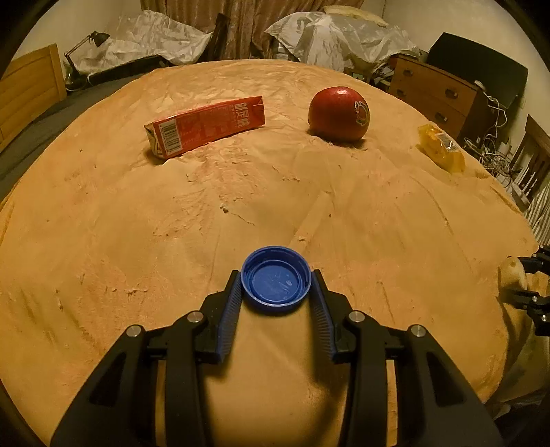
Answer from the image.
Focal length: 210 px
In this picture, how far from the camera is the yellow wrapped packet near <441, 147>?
Approx. 22.9 centimeters
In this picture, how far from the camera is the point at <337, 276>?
Approx. 11.9 centimeters
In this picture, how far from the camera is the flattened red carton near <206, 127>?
Approx. 18.3 centimeters
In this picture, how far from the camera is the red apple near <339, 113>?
Approx. 19.5 centimeters
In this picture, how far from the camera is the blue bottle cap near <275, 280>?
Approx. 11.3 centimeters
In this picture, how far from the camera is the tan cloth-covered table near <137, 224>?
Approx. 12.3 centimeters
